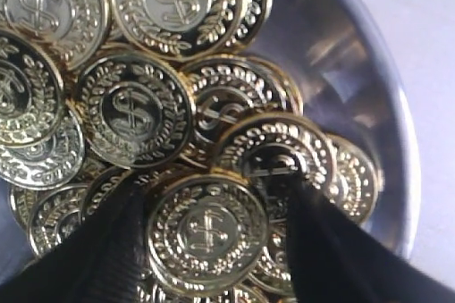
Q1. the gold coin at pixel (x=135, y=105), width
I need it in cm.
A1. 3.0 cm

Q2. depth from camera for the gold coin at pixel (x=135, y=105)
I need it in cm.
A2. 11.5 cm

